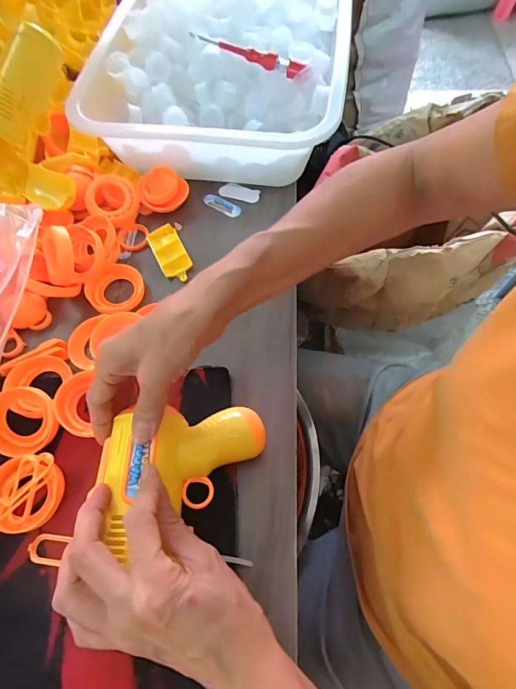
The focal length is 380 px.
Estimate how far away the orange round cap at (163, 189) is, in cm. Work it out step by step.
Edges: (137, 189), (189, 189)
Real size parallel to the image plane ≈ 6.0 cm
Apparent size = 189 − 137 = 52 px
Depth = focal length × real size / apparent size = 380 × 6.0 / 52 = 43.8 cm
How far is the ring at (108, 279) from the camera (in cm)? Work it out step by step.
Edges: (83, 288), (145, 288)
Real size parallel to the image plane ≈ 6.4 cm
Apparent size = 145 − 83 = 62 px
Depth = focal length × real size / apparent size = 380 × 6.4 / 62 = 39.2 cm
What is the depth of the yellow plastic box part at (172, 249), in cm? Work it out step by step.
Edges: (157, 228), (185, 282)
Real size parallel to the image plane ≈ 6.6 cm
Apparent size = √((185 − 157)² + (282 − 228)²) = 61 px
Depth = focal length × real size / apparent size = 380 × 6.6 / 61 = 41.1 cm
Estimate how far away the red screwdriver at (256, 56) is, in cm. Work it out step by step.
Edges: (190, 34), (306, 72)
Real size parallel to the image plane ≈ 14.2 cm
Apparent size = √((306 − 190)² + (72 − 34)²) = 122 px
Depth = focal length × real size / apparent size = 380 × 14.2 / 122 = 44.2 cm
